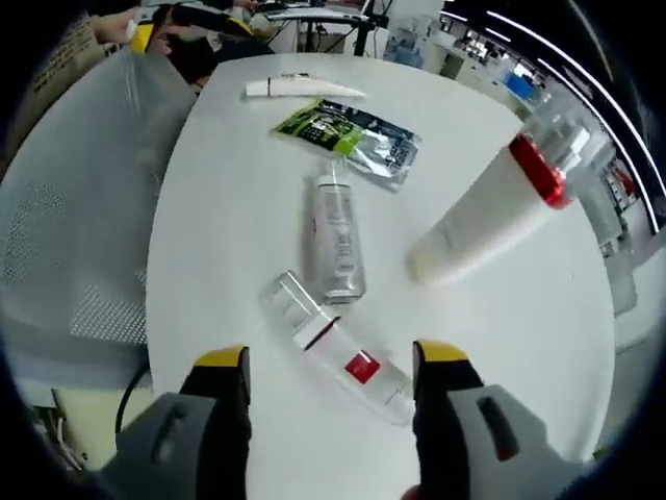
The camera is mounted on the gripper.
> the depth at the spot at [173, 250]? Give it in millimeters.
146
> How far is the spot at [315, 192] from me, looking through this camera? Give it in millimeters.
158
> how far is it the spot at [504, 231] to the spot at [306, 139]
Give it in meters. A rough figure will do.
0.20
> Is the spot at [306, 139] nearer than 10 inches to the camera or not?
yes
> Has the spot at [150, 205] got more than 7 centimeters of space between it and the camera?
yes
